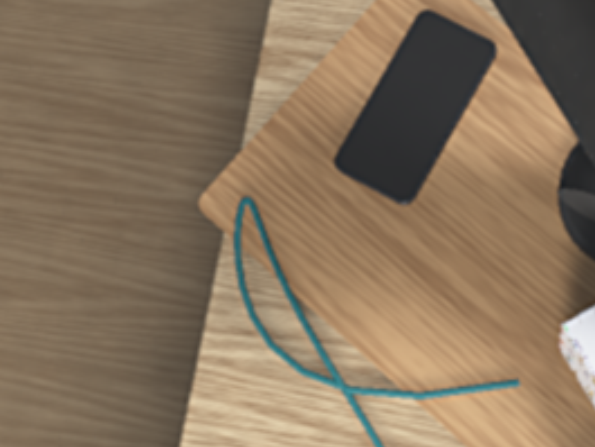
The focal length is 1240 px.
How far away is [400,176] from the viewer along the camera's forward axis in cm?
94.9

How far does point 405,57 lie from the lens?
966 millimetres

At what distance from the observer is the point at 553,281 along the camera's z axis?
36.20 inches

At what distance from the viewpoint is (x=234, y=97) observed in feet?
6.024

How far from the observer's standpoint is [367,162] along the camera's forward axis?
95.6cm

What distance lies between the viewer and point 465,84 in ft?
3.125

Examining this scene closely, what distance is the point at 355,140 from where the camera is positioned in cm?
96.1
